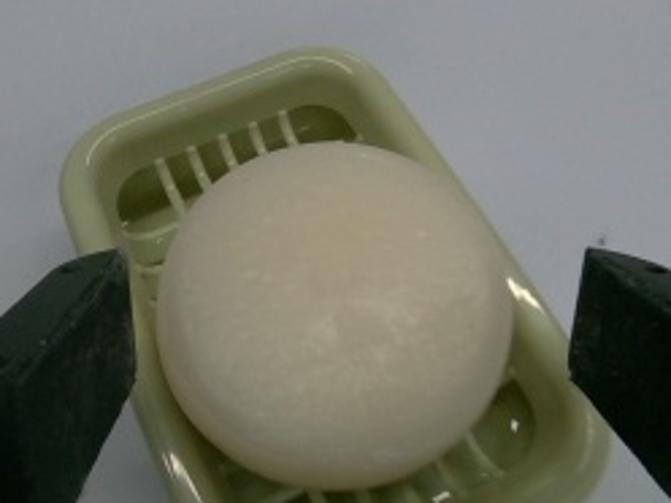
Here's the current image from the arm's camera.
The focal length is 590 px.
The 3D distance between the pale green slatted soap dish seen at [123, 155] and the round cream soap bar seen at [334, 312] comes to 7.2 cm.
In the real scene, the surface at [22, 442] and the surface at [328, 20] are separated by 17.3 cm, point to point.
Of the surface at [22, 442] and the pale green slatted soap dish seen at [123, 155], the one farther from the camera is the pale green slatted soap dish seen at [123, 155].
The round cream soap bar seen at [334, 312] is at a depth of 10.2 cm.
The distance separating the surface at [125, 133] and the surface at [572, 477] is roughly 12.1 cm.
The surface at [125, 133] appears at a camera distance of 13.7 cm.
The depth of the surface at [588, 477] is 11.4 cm.
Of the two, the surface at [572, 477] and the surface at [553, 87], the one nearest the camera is the surface at [572, 477].
